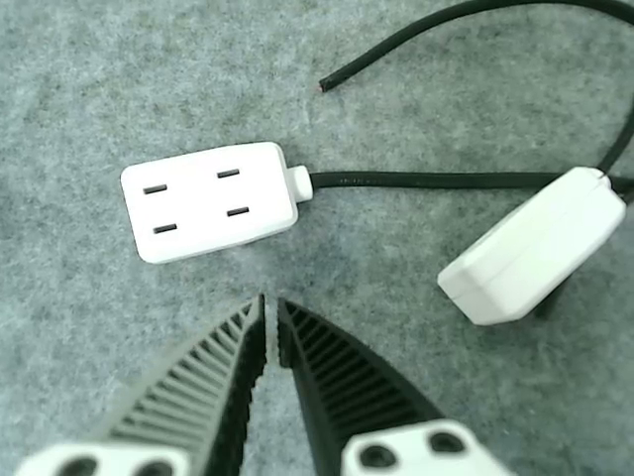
I want to know how far the four-slot socket located at 210,201 is from the camera. (in cm) Round it. Write numbers in words.
=> Thirteen centimetres
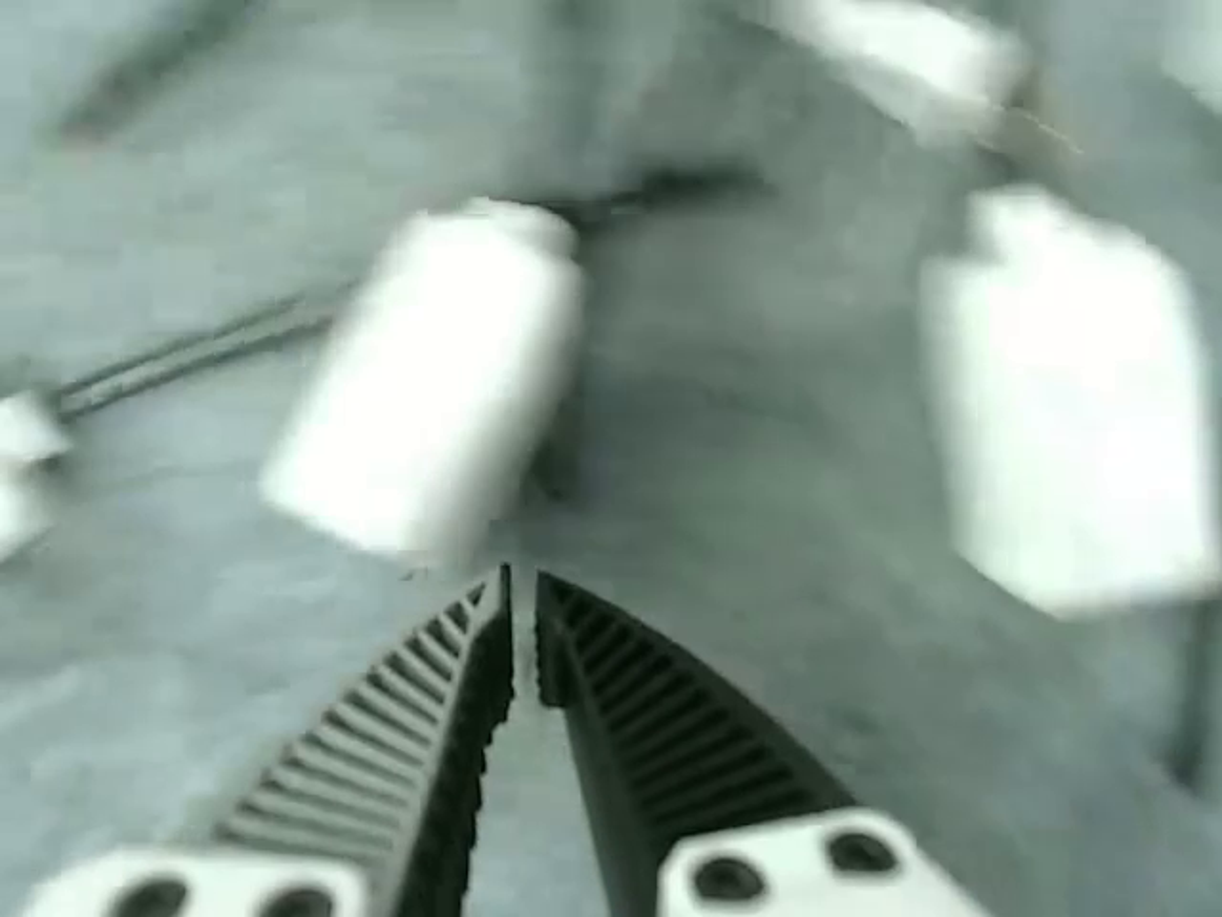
I want to know how far the blurred white socket located at 430,383 is from the camera. (in cm) Round it. Write numbers in words.
=> Twelve centimetres
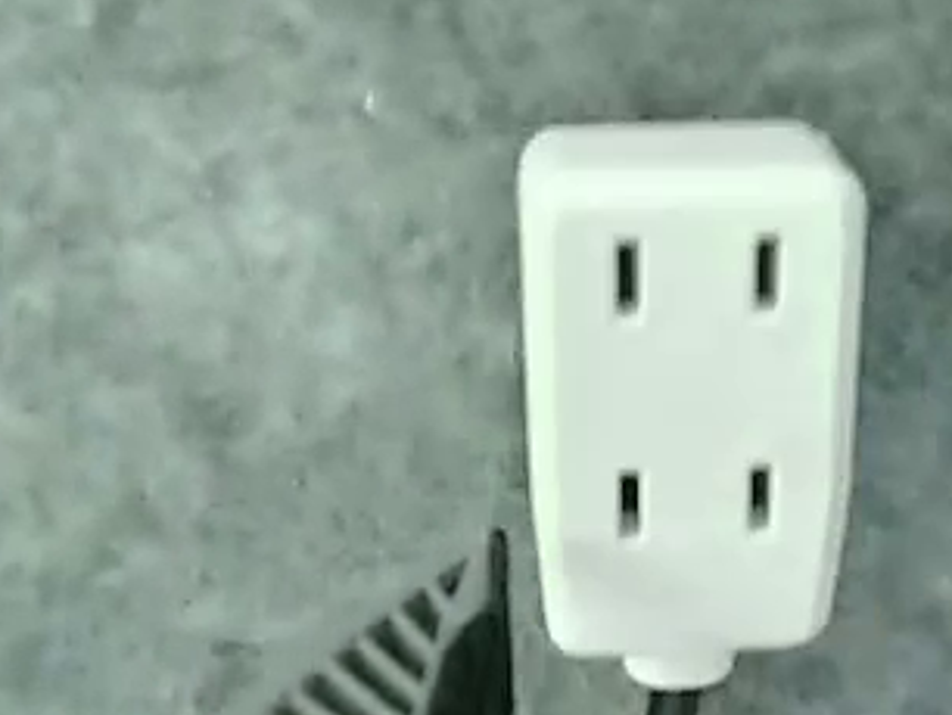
I want to know how far the socket located at 692,396 is from the camera. (in cm) Round it. Write numbers in words.
=> Twelve centimetres
